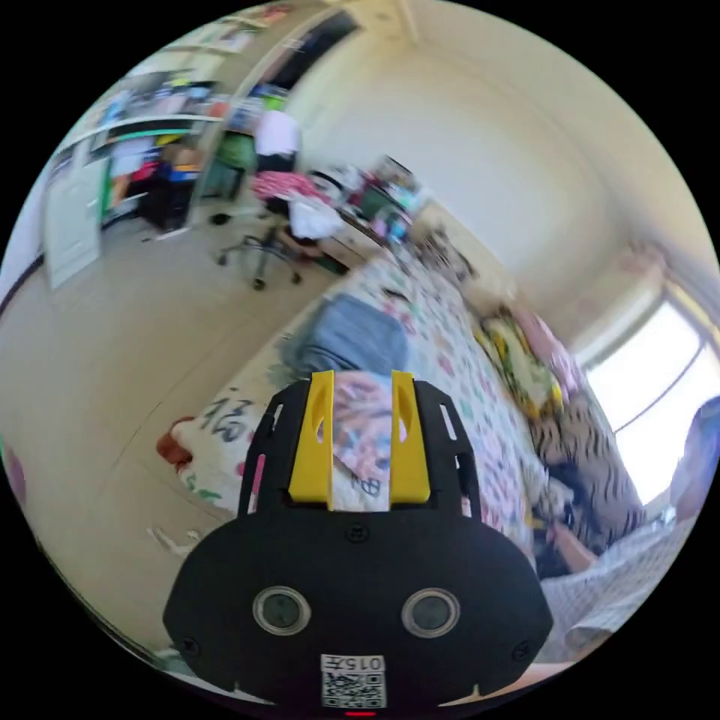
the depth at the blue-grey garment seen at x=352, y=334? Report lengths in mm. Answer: The image puts the blue-grey garment seen at x=352, y=334 at a depth of 463 millimetres.
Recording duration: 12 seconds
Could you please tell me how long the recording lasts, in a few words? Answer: 12 seconds
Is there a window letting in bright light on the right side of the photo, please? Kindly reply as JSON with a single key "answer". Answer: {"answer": "yes"}
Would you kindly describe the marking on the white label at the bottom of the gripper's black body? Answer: A QR code with printed text above it
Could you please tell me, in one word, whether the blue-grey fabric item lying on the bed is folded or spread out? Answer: Folded
